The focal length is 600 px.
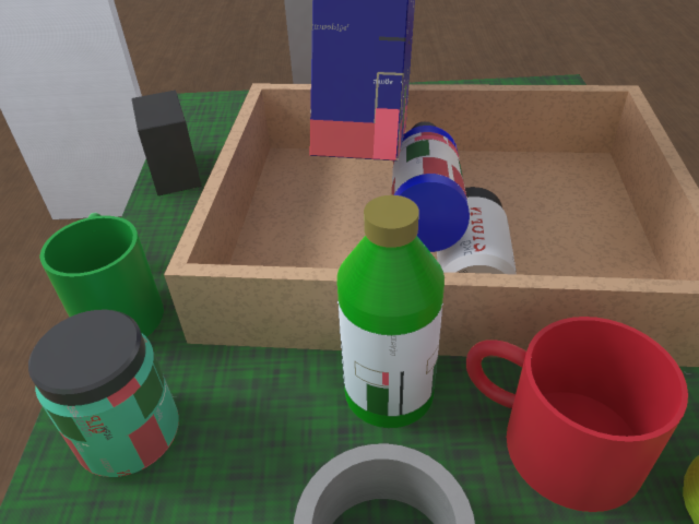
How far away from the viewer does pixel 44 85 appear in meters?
1.80

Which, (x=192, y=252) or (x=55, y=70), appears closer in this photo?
(x=192, y=252)

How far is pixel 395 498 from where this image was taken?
0.37m

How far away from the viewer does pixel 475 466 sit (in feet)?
1.27

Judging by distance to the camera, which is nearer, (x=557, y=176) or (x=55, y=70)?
(x=557, y=176)

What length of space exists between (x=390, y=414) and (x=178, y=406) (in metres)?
0.15

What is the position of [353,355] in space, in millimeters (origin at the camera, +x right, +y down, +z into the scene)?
(2, 58, 374)

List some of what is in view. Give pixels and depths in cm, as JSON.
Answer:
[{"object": "mug", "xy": [108, 283], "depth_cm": 42.9}, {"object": "bottle", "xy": [433, 185], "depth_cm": 42.3}, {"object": "box", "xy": [166, 142], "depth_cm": 58.9}]

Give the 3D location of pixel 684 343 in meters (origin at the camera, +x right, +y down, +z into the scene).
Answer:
(0.237, 0.058, 0.422)

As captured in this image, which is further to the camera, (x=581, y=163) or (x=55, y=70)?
(x=55, y=70)

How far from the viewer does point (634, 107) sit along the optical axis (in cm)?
58.3

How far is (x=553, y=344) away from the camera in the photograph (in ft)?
1.25

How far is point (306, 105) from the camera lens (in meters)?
0.64

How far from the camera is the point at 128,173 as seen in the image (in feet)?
6.61

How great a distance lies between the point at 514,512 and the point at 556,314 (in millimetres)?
134

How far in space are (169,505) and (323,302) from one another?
0.17 metres

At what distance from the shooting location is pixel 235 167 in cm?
54.6

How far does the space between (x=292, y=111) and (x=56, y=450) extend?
403 millimetres
